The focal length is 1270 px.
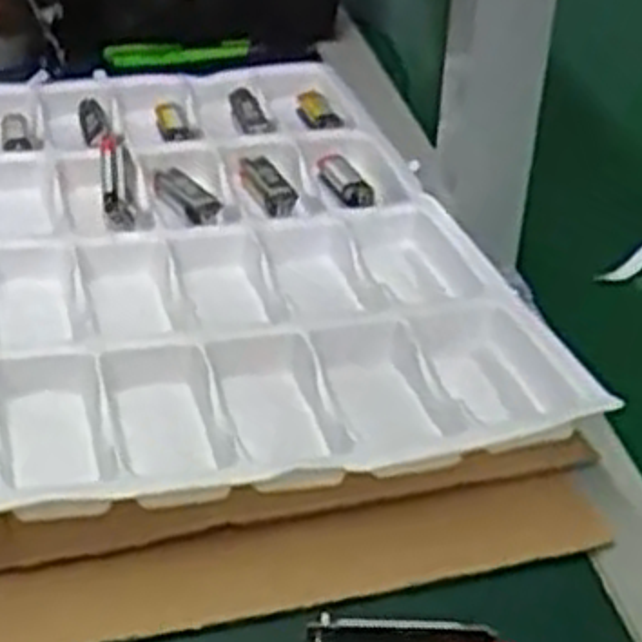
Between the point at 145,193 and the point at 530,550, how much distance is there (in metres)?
0.339

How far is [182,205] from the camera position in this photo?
2.438ft

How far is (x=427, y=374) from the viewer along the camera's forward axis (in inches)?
23.66

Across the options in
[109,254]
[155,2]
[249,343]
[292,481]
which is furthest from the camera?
[155,2]

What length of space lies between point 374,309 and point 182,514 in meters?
0.172

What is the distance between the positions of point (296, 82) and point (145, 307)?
27.4 centimetres

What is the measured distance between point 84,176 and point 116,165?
0.021 metres

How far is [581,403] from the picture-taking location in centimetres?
54.5

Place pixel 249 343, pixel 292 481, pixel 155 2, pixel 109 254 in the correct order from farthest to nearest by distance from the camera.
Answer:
1. pixel 155 2
2. pixel 109 254
3. pixel 249 343
4. pixel 292 481

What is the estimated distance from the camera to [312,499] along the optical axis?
21.13 inches

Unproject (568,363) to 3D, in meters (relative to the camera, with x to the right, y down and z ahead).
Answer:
(0.110, 0.020, 0.584)

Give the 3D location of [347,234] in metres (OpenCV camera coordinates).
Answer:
(0.014, -0.047, 0.710)

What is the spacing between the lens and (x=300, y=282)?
704 millimetres

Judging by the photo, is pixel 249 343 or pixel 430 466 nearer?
pixel 430 466

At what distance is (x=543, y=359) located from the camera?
1.947 ft

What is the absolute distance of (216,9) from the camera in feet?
3.394

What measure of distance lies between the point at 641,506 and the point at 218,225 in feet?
0.919

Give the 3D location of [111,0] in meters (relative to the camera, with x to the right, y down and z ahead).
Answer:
(-0.157, -0.238, 0.965)

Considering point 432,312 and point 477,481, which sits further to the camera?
point 432,312

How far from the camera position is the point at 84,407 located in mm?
579

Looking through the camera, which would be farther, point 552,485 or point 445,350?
point 445,350

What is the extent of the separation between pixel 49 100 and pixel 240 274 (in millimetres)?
237

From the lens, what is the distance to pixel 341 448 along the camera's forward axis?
0.540 meters
